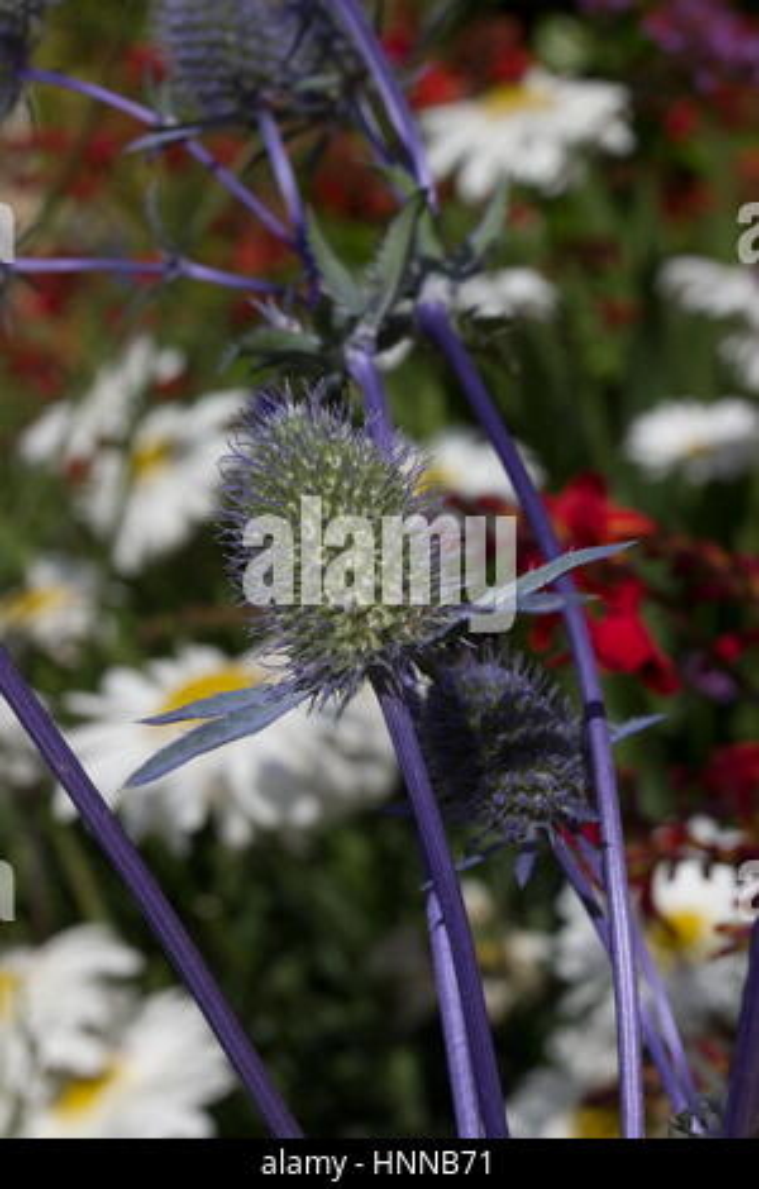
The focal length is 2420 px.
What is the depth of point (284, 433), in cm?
25.5
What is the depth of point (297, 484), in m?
0.25
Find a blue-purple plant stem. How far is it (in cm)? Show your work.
Position in the image: (593, 719)
Edges: (433, 302), (638, 1137)
Apparent size = √((638 − 433)² + (1137 − 302)²) = 860 px
Real size ≈ 9.5 cm
Distance = focal length × real size / apparent size = 2420 × 9.5 / 860 = 26.7 cm
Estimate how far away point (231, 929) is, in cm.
58.2
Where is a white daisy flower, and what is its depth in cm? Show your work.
Position in the image: (236, 770)
Edges: (69, 732), (393, 777)
Apparent size = √((393 − 69)² + (777 − 732)²) = 327 px
Real size ≈ 7.1 cm
Distance = focal length × real size / apparent size = 2420 × 7.1 / 327 = 52.5 cm
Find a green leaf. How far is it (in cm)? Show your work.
Position in the image: (213, 737)
Edges: (127, 780), (302, 694)
Apparent size = √((302 − 127)² + (780 − 694)²) = 195 px
Real size ≈ 2.0 cm
Distance = focal length × real size / apparent size = 2420 × 2.0 / 195 = 24.8 cm
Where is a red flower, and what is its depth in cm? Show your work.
Position in the image: (631, 641)
Edges: (608, 593), (664, 694)
Apparent size = √((664 − 608)² + (694 − 593)²) = 115 px
Real size ≈ 1.7 cm
Distance = focal length × real size / apparent size = 2420 × 1.7 / 115 = 35.8 cm
